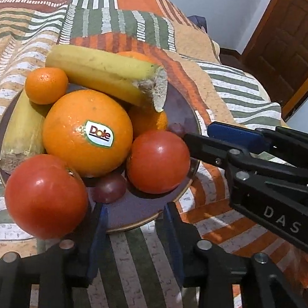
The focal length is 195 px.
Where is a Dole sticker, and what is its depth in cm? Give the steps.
Location: (87, 132)
Endpoints: (82, 129), (113, 139)
Size in the image = sqrt((113 - 82)**2 + (139 - 129)**2) = 33 px
True size ~ 2.0 cm
Distance from the camera = focal length * true size / size in the image = 195 * 2.0 / 33 = 11.8 cm
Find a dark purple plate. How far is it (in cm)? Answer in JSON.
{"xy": [136, 211], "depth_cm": 13.6}
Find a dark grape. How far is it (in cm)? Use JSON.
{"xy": [109, 190], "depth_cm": 13.7}
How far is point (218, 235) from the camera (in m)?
0.138
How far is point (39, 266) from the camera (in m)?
0.065
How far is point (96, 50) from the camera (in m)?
0.135
